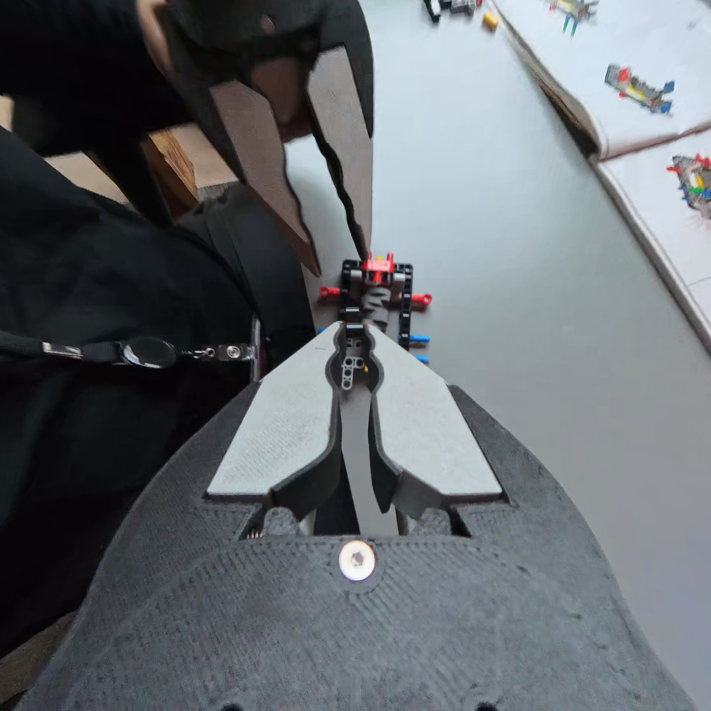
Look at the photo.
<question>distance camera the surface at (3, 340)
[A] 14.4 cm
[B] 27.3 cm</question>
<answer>A</answer>
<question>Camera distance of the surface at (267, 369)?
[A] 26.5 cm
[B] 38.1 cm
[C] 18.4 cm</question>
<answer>A</answer>
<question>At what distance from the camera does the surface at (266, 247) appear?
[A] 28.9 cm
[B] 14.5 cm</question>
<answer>A</answer>
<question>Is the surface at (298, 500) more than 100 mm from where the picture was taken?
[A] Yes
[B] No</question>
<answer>B</answer>
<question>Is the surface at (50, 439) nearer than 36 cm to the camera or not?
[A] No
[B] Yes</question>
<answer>B</answer>
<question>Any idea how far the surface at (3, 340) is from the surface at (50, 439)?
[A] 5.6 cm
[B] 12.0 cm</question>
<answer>A</answer>
